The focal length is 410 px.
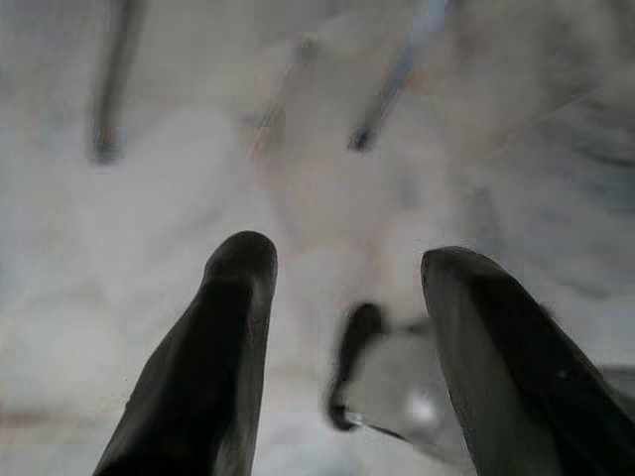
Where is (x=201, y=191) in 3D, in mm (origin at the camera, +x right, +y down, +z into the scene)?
(-184, -73, 622)

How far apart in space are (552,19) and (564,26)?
0.102 feet

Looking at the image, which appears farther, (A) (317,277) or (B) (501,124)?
(B) (501,124)

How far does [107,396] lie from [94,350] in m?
0.071

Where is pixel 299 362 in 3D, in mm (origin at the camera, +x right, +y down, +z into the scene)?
(-34, 190, 621)

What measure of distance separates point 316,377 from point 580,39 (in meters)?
0.921

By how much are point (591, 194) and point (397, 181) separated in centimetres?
50.3

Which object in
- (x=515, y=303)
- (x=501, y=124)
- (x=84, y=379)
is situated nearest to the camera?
(x=515, y=303)

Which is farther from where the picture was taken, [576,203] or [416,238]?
[576,203]

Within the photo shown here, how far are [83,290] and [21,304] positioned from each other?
0.092 metres

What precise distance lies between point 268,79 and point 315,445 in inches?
22.73

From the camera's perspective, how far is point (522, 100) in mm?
856

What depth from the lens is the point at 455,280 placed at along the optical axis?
8.3 cm

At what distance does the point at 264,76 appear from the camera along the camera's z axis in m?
0.640

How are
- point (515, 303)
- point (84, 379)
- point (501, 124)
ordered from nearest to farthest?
point (515, 303) < point (84, 379) < point (501, 124)

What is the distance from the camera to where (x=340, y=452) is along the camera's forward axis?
620 mm

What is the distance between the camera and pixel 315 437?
0.618m

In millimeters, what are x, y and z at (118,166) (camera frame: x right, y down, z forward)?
(-308, -111, 610)

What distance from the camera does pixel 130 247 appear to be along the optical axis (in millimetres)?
611

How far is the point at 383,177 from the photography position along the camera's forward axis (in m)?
0.648

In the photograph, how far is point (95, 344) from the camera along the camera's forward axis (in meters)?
0.603

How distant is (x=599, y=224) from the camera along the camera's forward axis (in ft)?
2.794

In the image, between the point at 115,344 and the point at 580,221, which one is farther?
the point at 580,221
